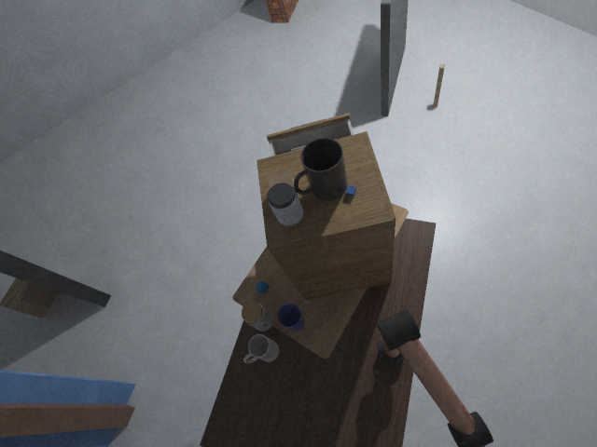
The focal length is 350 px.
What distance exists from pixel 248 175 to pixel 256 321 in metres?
1.760

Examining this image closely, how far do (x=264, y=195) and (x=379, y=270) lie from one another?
41.5 centimetres

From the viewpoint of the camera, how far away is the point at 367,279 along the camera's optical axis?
1.081 metres

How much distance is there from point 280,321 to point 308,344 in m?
0.134

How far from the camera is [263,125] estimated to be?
2873mm

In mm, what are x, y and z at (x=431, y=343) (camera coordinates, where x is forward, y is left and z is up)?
(1876, -712, -642)

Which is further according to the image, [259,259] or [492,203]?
[492,203]

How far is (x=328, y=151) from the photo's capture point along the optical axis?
78.6 centimetres

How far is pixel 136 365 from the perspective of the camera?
2.164 metres

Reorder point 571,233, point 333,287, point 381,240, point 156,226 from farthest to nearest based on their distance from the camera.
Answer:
point 156,226 > point 571,233 > point 333,287 > point 381,240

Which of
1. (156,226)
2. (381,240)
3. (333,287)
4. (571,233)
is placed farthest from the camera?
(156,226)

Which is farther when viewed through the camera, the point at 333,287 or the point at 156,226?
the point at 156,226

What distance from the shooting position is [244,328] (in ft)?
3.855

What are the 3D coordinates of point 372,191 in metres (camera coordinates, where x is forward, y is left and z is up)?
(0.799, -0.169, 0.073)

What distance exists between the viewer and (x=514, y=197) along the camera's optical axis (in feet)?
7.041

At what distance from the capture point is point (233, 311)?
2.192 meters

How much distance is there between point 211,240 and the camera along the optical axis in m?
2.467

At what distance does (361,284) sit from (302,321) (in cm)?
21.9

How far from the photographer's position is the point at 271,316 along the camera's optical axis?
1.149 metres

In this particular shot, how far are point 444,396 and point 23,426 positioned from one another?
1.661 meters

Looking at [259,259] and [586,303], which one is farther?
[586,303]

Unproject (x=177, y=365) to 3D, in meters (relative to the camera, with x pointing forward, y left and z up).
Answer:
(2.110, 0.728, -0.857)

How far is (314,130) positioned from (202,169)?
1.910m
